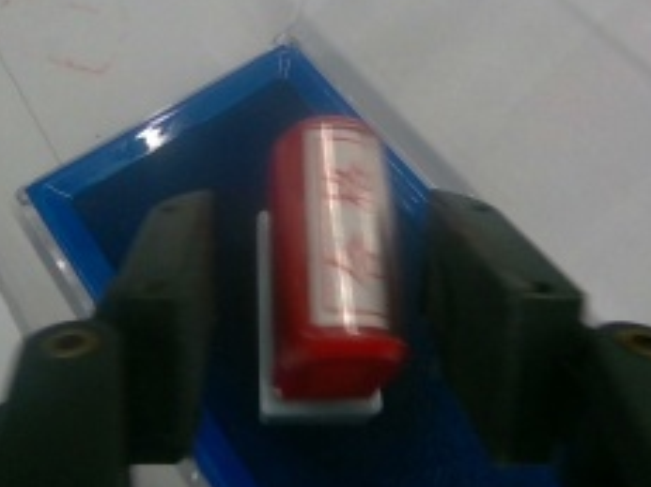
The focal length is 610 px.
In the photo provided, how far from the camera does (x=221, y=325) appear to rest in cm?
13.3

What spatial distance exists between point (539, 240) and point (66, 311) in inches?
5.02

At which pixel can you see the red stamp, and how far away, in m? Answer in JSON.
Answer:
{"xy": [336, 251], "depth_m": 0.094}

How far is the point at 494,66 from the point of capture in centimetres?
19.6

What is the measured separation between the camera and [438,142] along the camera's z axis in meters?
0.183

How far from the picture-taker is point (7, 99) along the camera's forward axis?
0.172 m

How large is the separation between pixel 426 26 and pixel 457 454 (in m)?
0.132

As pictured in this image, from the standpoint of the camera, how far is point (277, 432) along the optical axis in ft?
0.430

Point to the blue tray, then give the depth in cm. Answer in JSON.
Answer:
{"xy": [133, 153], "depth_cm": 15.2}

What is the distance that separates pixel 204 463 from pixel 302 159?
0.220ft

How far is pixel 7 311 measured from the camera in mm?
146

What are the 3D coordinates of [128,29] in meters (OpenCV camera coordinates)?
(-0.063, -0.068, 0.187)

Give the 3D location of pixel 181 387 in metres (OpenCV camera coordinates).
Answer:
(-0.018, 0.018, 0.076)

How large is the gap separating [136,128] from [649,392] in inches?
5.07

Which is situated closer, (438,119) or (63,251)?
(63,251)

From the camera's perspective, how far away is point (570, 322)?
0.077 m

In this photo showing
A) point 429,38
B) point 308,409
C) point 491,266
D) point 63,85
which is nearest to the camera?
point 491,266

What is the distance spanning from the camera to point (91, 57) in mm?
181

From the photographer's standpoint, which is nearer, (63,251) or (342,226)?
(342,226)
